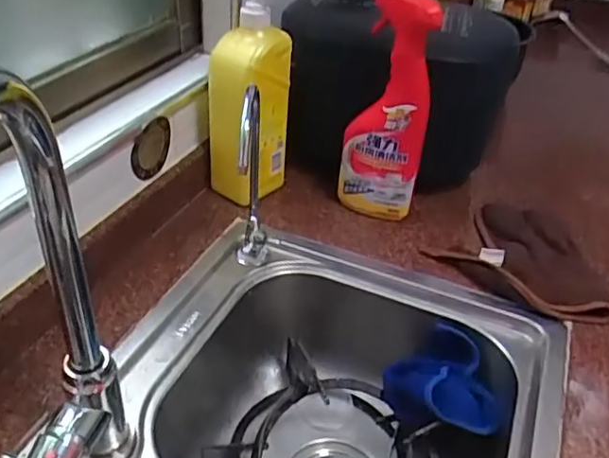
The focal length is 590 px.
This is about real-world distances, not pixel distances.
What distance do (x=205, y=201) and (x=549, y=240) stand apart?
0.43 m

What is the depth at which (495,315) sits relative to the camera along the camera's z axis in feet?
2.15

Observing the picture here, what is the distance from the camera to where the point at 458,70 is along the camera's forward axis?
2.262 feet

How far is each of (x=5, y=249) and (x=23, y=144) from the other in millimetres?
244

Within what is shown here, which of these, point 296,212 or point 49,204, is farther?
point 296,212

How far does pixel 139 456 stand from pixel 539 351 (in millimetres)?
406

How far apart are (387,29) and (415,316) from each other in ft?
1.05

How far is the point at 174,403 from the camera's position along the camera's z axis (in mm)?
666

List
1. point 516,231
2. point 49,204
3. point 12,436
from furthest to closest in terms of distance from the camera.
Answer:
point 516,231, point 12,436, point 49,204

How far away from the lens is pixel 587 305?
2.117ft

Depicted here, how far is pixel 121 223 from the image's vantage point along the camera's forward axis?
0.66m

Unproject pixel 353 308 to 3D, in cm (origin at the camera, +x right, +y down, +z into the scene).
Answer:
(5.7, 9.4, 71.9)

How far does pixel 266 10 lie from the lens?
655mm

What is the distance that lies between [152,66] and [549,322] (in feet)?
1.84

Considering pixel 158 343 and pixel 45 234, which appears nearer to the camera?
pixel 45 234

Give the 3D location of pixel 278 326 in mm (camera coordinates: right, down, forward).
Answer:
(-34, 124, 756)

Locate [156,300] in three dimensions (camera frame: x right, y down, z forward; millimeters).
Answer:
(-158, 76, 627)

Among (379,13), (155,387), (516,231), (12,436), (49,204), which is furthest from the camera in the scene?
(516,231)

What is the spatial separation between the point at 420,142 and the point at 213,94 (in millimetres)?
251

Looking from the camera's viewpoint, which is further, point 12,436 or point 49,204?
point 12,436

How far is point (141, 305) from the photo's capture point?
0.62m

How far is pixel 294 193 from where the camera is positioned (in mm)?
812

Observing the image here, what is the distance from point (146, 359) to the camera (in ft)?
1.88
